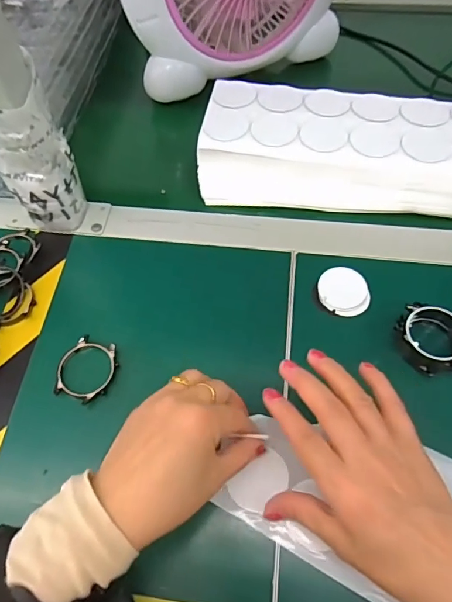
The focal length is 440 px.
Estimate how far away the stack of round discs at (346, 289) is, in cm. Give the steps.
Opposite edges: (316, 291), (369, 291)
True size ~ 4.6 cm
Size in pixels = 369 - 316 = 53 px
Depth = focal length * true size / size in pixels = 440 * 4.6 / 53 = 38.2 cm
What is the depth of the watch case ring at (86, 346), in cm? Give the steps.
Opposite edges: (101, 344), (82, 403)
True size ~ 5.0 cm
Size in pixels = sqrt((101 - 82)**2 + (403 - 344)**2) = 62 px
Depth = focal length * true size / size in pixels = 440 * 5.0 / 62 = 35.5 cm
